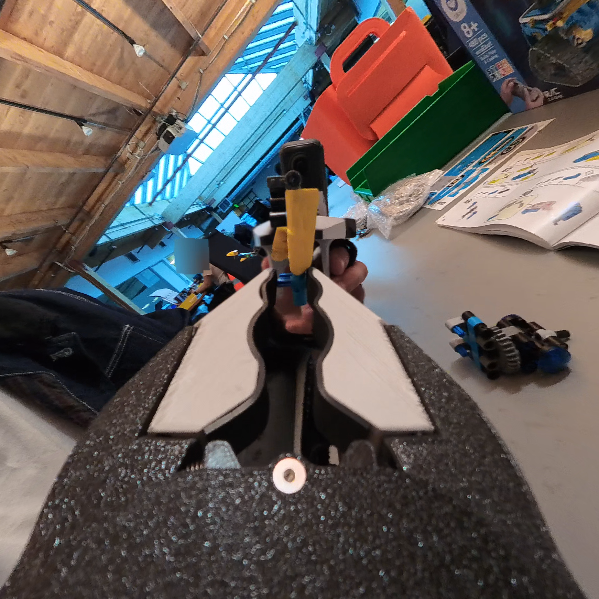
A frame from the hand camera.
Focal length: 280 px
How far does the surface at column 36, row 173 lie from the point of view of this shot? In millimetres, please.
The camera is 3597mm from the surface at column 36, row 173.
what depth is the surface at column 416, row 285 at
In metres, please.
That's 0.318m.
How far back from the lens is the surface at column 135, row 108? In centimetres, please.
Estimated at 386.1cm.
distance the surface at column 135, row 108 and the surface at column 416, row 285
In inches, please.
Close to 200.1in.
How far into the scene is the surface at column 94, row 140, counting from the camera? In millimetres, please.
Roughly 4050mm.
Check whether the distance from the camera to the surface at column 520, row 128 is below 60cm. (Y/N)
Y
